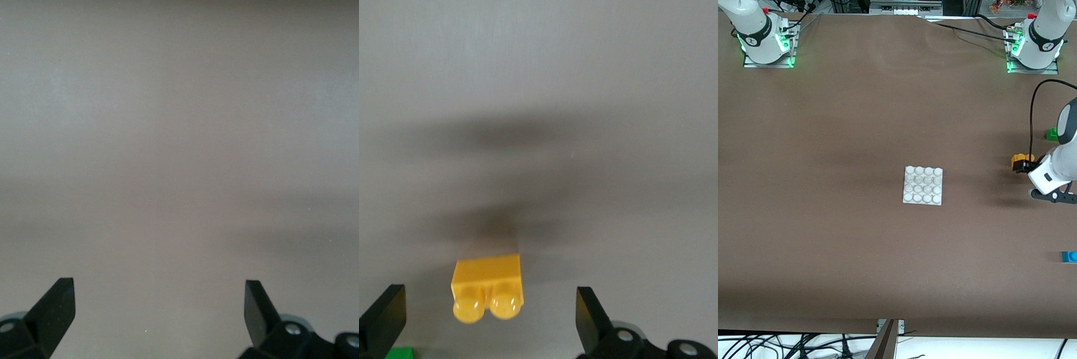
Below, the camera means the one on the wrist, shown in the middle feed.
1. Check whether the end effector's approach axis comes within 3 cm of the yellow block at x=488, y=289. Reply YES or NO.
NO
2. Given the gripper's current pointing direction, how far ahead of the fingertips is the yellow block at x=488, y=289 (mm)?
92
